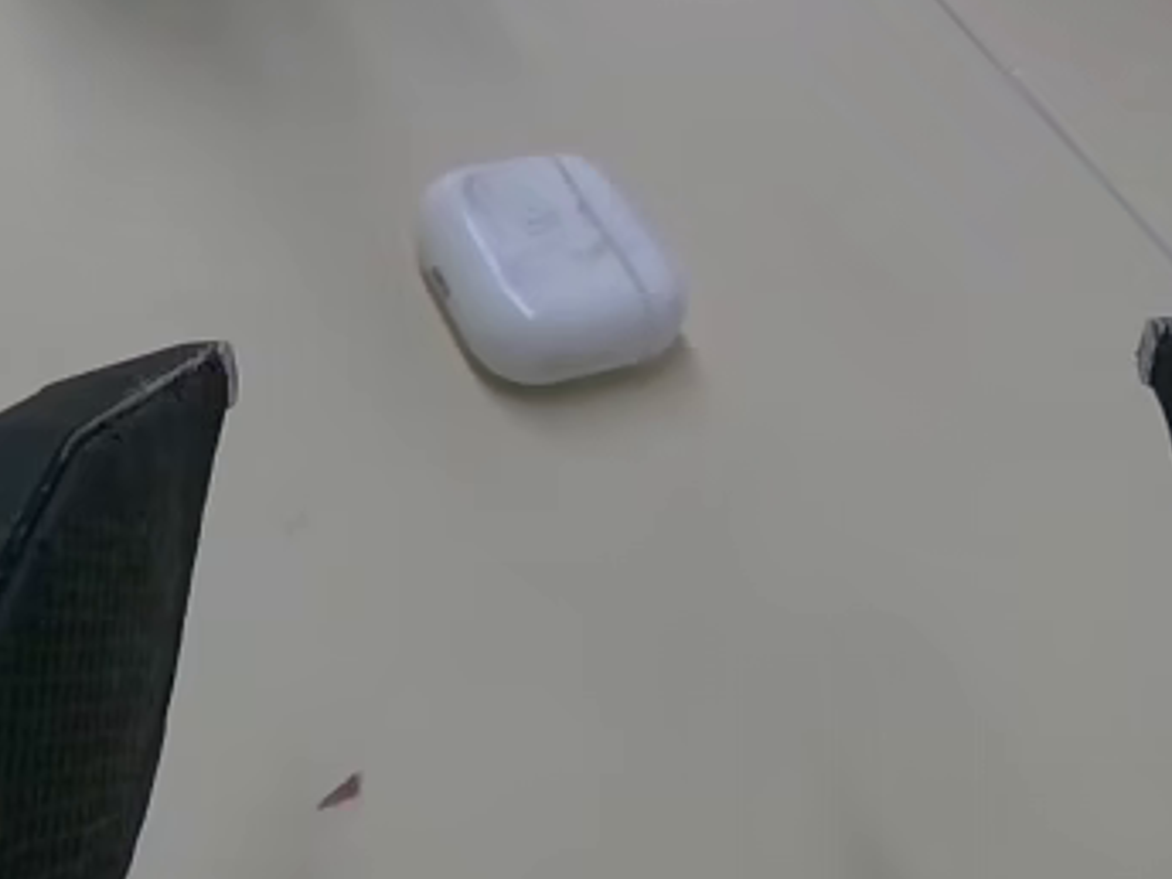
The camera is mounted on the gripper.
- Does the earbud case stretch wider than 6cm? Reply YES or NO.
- NO
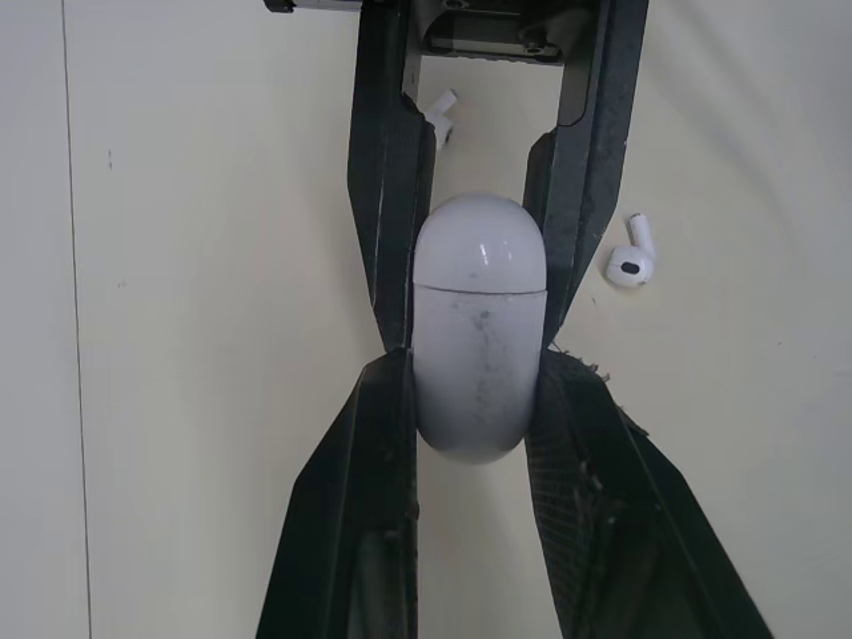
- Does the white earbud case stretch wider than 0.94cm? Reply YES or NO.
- YES
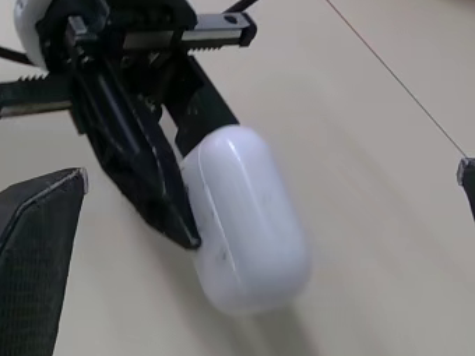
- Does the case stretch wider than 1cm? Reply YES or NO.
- YES
